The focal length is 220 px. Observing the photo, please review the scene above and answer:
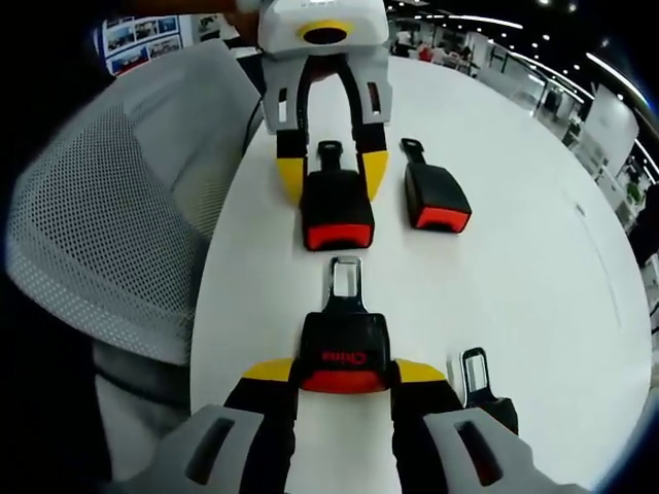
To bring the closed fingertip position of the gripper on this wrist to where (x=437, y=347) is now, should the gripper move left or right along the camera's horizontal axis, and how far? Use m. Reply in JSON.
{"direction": "right", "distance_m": 0.070}

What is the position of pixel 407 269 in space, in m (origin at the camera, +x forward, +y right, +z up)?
(0.170, 0.057, -0.011)

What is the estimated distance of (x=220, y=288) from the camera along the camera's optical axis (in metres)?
0.157

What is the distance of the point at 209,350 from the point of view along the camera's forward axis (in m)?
0.131

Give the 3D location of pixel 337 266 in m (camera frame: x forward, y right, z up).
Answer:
(0.166, 0.001, -0.008)

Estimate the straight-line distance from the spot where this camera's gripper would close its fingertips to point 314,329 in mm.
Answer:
26

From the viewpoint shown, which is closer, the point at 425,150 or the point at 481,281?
the point at 481,281

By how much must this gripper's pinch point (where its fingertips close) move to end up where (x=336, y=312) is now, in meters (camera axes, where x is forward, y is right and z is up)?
(0.008, -0.004, 0.026)

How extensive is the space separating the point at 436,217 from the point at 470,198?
94 millimetres

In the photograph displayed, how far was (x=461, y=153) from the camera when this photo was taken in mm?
269

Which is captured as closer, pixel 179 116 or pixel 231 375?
pixel 231 375

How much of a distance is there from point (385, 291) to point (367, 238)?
0.043 metres

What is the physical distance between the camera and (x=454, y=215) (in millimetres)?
166

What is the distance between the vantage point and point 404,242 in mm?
182

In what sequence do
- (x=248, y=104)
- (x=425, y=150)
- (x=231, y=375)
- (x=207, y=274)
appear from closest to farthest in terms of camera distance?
(x=231, y=375), (x=207, y=274), (x=425, y=150), (x=248, y=104)

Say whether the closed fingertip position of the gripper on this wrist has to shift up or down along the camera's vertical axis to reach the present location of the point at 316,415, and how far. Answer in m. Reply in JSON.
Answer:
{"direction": "down", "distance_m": 0.043}

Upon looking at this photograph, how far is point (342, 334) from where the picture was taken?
0.378 ft

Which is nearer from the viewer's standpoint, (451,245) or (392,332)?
(392,332)

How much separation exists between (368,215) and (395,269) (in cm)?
4.8

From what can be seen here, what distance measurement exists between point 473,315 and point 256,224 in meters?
0.204

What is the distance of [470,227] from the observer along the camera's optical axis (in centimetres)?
19.4

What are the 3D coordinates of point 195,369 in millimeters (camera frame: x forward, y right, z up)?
(122, -106, -87)

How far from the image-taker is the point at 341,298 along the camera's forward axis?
0.143m

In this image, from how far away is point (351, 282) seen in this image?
159mm

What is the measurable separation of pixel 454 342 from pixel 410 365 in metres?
0.071

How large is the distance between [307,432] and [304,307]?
9.1 centimetres

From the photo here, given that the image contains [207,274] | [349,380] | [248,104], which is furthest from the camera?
[248,104]
